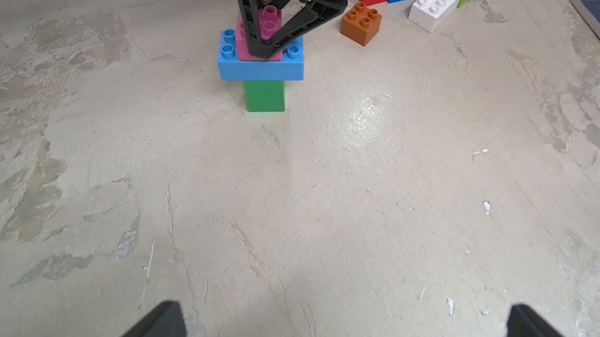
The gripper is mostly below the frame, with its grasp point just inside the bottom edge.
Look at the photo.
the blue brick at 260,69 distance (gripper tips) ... 19.3 centimetres
